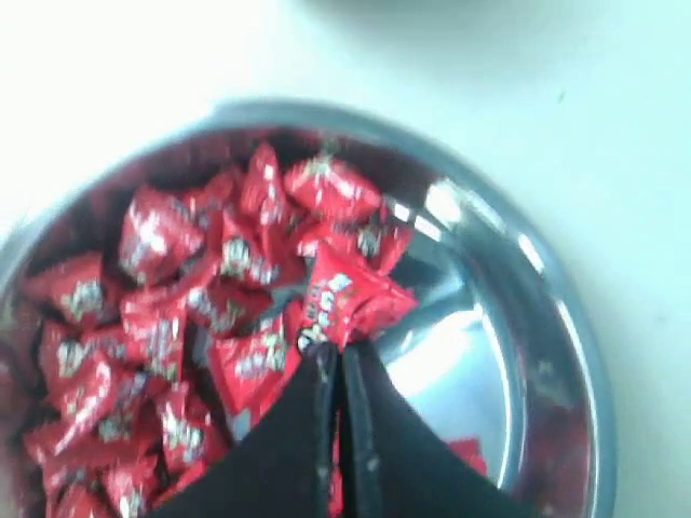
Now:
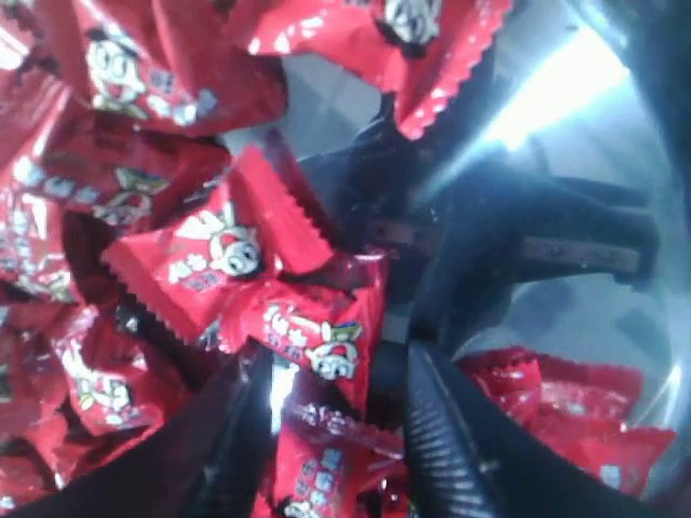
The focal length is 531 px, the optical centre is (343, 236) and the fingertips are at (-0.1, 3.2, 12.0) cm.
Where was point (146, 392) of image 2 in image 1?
[209, 439]
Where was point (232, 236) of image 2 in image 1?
[280, 344]
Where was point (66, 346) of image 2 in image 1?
[164, 408]
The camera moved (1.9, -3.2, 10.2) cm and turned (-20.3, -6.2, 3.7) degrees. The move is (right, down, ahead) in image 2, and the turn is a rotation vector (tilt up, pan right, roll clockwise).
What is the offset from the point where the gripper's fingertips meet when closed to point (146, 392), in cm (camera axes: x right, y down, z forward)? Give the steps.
Same point in image 1: (209, 439)
Lens distortion: small
With the camera's turn undone = (209, 439) rotated by (20.3, 6.2, -3.7) degrees = (282, 245)
Disparity in y = 245 - 392 = -147 px
Pixels from centre = 245 - 236 = 9 px
Depth = (focal length · move down - pixels from centre · move ahead) / disparity = (531 · (-3.2) - 9 · 10.2) / (-147) = (-1699.2 - 91.8) / (-147) = -1791 / (-147) = 12.2 cm
Right of the camera = (x - centre x) · depth / focal length = (146 - 343) · 12.2 / 531 = -4.5 cm
Down from the camera = (y - centre y) · depth / focal length = (392 - 236) · 12.2 / 531 = 3.6 cm
From the fingertips = (right, down, depth) - fingertips = (-4.5, 3.6, 12.2) - (-0.1, 3.2, 12.0) = (-4.4, 0.4, 0.2) cm
Is that point where the fingertips would close? maybe
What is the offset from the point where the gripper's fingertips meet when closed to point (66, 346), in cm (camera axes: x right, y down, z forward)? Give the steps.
Same point in image 1: (164, 408)
Lens distortion: small
With the camera's turn undone = (164, 408) rotated by (20.3, 6.2, -3.7) degrees = (238, 221)
Disparity in x = 238 - 66 = 172 px
Pixels from centre = 238 - 343 = -105 px
Depth = (focal length · move right - pixels from centre · move ahead) / disparity = (531 · 1.9 - (-105) · 10.2) / 172 = (1008.9 - (-1071)) / 172 = 2079.9 / 172 = 12.1 cm
Right of the camera = (x - centre x) · depth / focal length = (66 - 343) · 12.1 / 531 = -6.3 cm
Down from the camera = (y - centre y) · depth / focal length = (346 - 236) · 12.1 / 531 = 2.5 cm
From the fingertips = (right, down, depth) - fingertips = (-6.3, 2.5, 12.1) - (-0.1, 3.2, 12.0) = (-6.2, -0.7, 0.1) cm
Is that point where the fingertips would close? no
